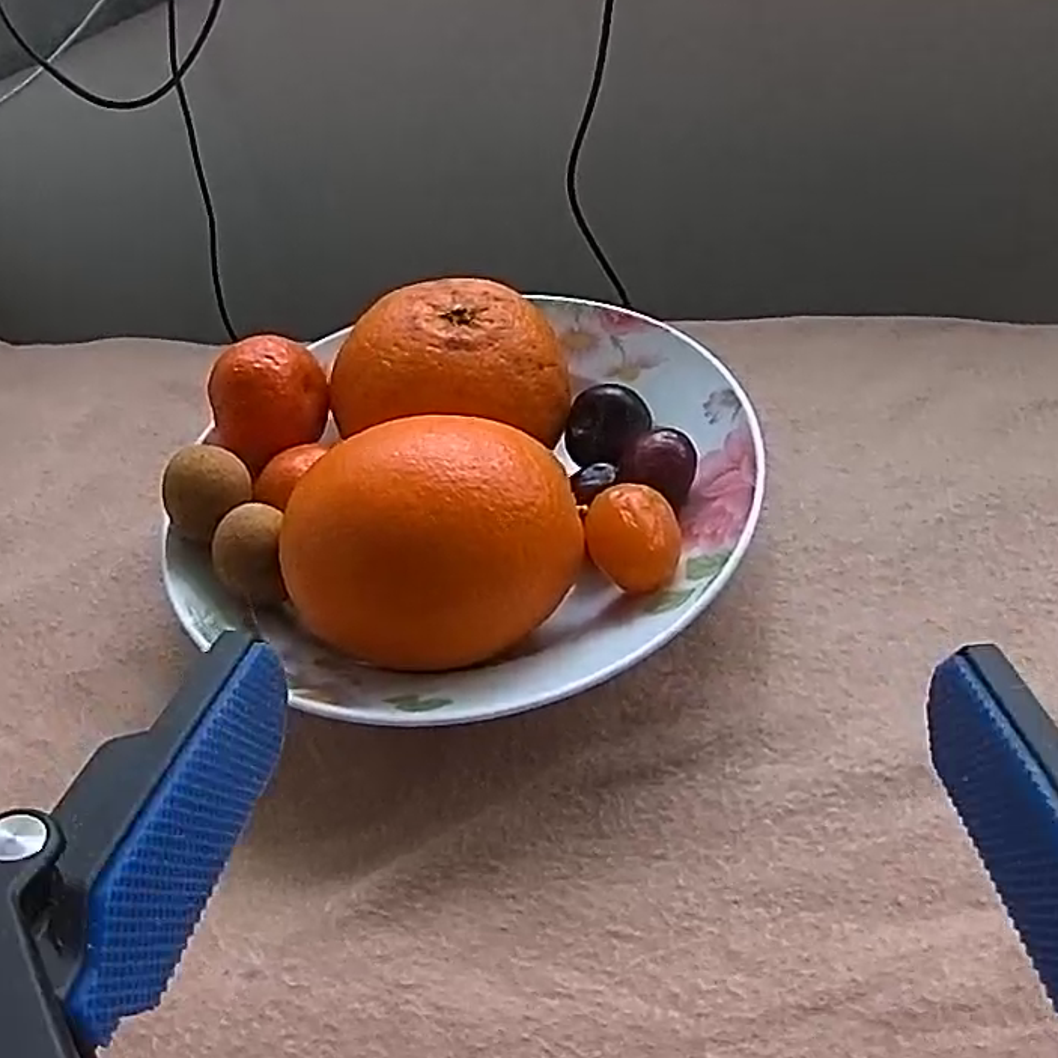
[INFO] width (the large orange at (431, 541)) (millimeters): 72
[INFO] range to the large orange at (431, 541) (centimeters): 20.2
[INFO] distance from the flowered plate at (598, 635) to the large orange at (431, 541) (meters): 0.050
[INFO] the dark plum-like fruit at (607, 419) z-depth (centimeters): 27.2
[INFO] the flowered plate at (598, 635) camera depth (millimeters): 222
